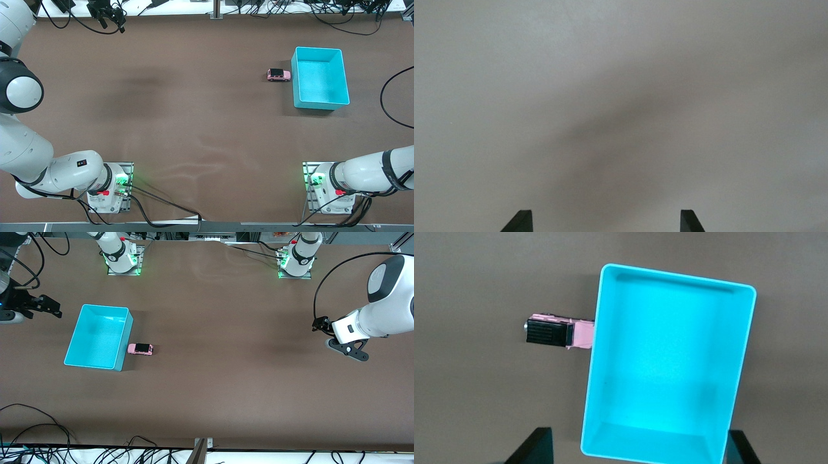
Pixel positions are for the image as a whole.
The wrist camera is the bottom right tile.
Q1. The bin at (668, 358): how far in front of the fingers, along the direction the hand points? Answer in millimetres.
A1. The bin at (668, 358) lies ahead of the gripper tips, along the gripper axis, by 409 millimetres.

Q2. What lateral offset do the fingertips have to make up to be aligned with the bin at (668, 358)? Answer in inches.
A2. The sideways correction needed to align the end effector with the bin at (668, 358) is 1.0 inches right.

